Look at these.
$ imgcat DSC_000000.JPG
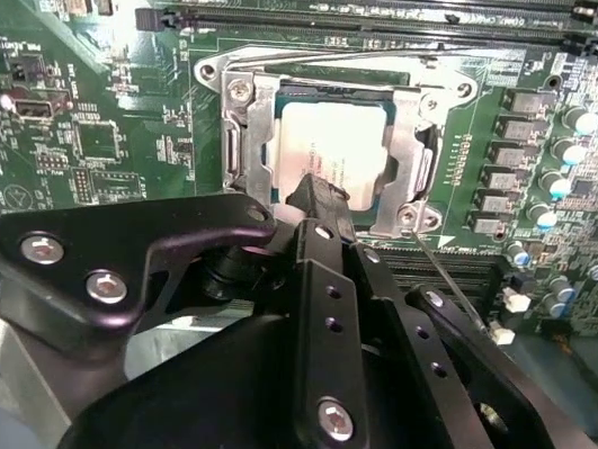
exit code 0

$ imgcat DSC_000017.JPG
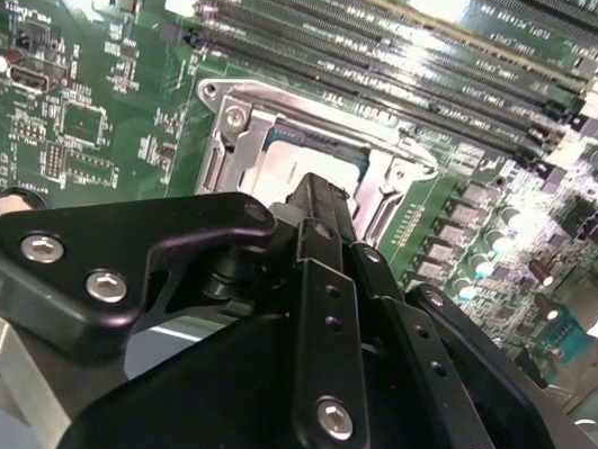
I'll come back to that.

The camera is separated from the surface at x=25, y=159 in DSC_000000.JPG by 7.2 in.
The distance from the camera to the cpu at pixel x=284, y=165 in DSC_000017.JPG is 7.1 in.
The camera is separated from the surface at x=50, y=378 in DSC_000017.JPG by 2.5 in.
